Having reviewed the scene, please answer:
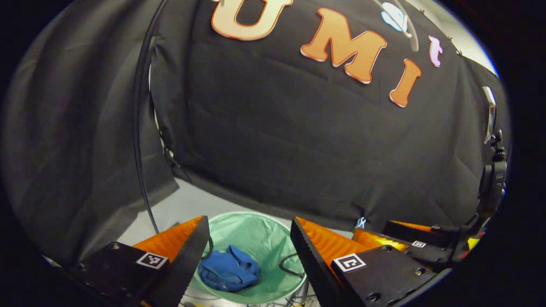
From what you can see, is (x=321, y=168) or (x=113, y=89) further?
(x=321, y=168)

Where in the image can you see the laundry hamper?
(271, 244)

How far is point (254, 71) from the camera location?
24.62 inches

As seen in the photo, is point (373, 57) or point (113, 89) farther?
point (373, 57)

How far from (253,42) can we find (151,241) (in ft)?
2.425

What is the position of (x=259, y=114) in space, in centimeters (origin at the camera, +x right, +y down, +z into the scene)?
(-5.7, -19.6, 73.8)

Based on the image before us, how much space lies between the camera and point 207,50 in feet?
1.891

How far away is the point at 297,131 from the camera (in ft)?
2.552

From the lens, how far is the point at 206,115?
763 millimetres

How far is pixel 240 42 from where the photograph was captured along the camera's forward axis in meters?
0.552

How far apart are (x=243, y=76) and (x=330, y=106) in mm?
399

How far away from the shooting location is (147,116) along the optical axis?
2.214 feet

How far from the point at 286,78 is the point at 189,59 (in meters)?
0.453

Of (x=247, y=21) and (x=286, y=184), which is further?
(x=286, y=184)

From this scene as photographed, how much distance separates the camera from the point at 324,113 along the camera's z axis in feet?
2.351

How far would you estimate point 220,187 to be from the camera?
1051 mm

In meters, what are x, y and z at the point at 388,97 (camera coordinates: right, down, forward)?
(0.566, -0.289, 0.652)

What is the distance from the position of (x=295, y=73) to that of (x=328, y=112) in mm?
241

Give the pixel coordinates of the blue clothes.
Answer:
(228, 271)
